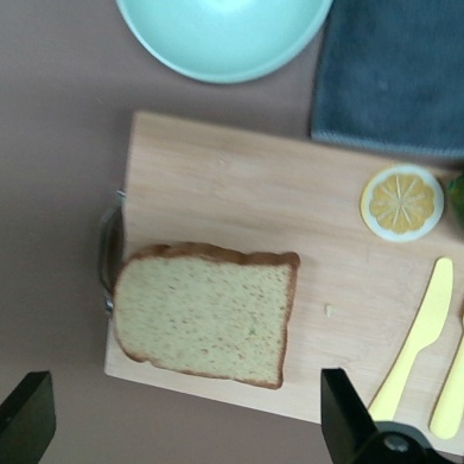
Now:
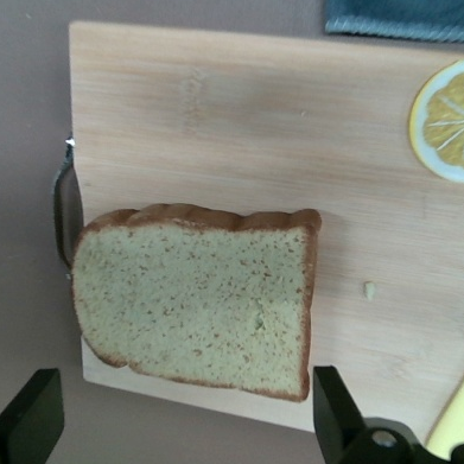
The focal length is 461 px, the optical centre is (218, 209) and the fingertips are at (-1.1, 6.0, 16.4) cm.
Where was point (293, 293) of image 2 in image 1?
[278, 310]
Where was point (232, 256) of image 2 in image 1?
[238, 282]
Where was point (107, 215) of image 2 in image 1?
[147, 248]
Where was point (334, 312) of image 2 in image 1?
[303, 325]
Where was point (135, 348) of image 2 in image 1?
[157, 347]
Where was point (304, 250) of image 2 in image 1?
[288, 281]
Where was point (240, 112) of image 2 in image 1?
[250, 183]
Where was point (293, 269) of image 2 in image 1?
[280, 293]
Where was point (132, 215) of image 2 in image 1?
[167, 249]
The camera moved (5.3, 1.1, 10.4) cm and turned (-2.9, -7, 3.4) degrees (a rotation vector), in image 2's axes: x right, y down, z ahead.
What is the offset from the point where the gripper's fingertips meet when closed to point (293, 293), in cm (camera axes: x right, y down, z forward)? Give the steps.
In image 1: (278, 310)
Lens distortion: small
Corrected for the turn = (278, 310) rotated by (2.9, 7, -3.4) degrees = (341, 282)
Disparity in x = 341 − 293 = 48 px
Pixels from centre = 341 − 218 = 123 px
Depth = (focal length × move right − pixels from centre × move ahead) / disparity = (461 × 5.3 − 123 × 10.4) / 48 = (2443.3 − 1279.2) / 48 = 1164.1 / 48 = 24.3 cm
Right of the camera = (x − centre x) × depth / focal length = (293 − 218) × 24.3 / 461 = 4.0 cm
Down from the camera = (y − centre y) × depth / focal length = (293 − 209) × 24.3 / 461 = 4.4 cm
From the fingertips = (right, down, depth) − fingertips = (4.0, 4.4, 24.3) − (-1.1, 6.0, 16.4) = (5.1, -1.6, 7.9) cm
Is that point where the fingertips would close? no
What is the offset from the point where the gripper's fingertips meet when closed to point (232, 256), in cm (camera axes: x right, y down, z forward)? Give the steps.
In image 1: (238, 282)
Lens distortion: small
Corrected for the turn = (238, 282) rotated by (2.9, 7, -3.4) degrees = (298, 256)
Disparity in x = 298 − 232 = 66 px
Pixels from centre = 298 − 218 = 80 px
Depth = (focal length × move right − pixels from centre × move ahead) / disparity = (461 × 5.3 − 80 × 10.4) / 66 = (2443.3 − 832) / 66 = 1611.3 / 66 = 24.4 cm
Right of the camera = (x − centre x) × depth / focal length = (232 − 218) × 24.4 / 461 = 0.7 cm
Down from the camera = (y − centre y) × depth / focal length = (256 − 209) × 24.4 / 461 = 2.5 cm
From the fingertips = (right, down, depth) − fingertips = (0.7, 2.5, 24.4) − (-1.1, 6.0, 16.4) = (1.8, -3.5, 8.0) cm
Is that point where the fingertips would close? no
